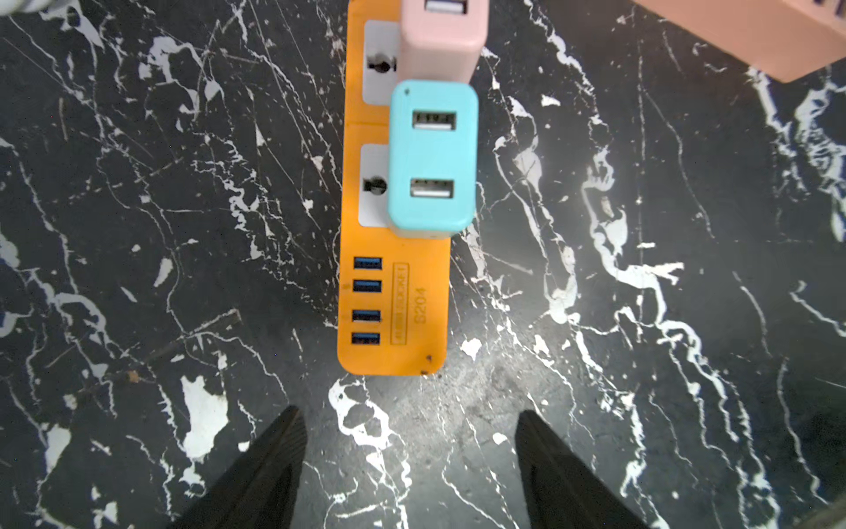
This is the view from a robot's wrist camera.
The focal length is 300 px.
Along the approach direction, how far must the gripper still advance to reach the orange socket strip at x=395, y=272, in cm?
Roughly 4.8 centimeters.
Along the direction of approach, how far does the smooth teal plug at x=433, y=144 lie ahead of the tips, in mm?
Roughly 23 millimeters.
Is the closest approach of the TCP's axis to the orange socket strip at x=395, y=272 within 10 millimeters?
No.
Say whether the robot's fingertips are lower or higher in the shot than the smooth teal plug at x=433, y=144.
Lower.
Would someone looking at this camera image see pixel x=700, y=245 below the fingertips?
No.
